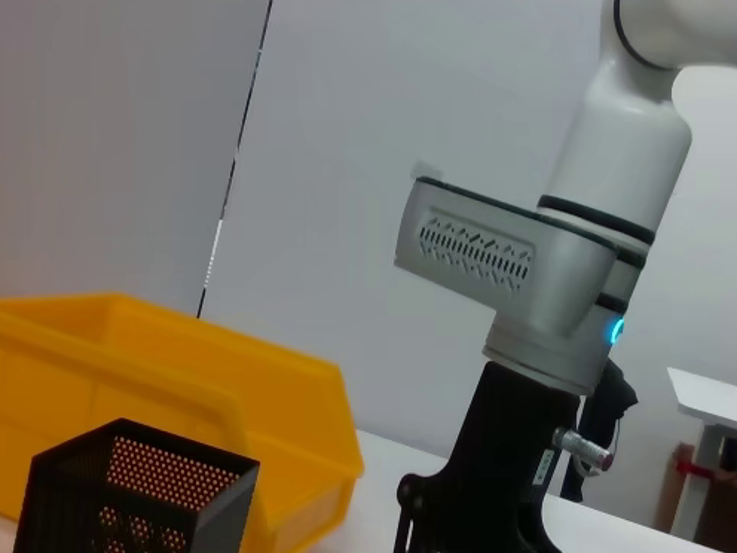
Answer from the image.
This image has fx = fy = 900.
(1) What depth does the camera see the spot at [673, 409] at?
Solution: Looks like 259 centimeters.
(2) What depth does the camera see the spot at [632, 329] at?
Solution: Looks like 262 centimeters.
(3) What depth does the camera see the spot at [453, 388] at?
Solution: Looks like 89 centimeters.
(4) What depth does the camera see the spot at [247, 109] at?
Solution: Looks like 94 centimeters.
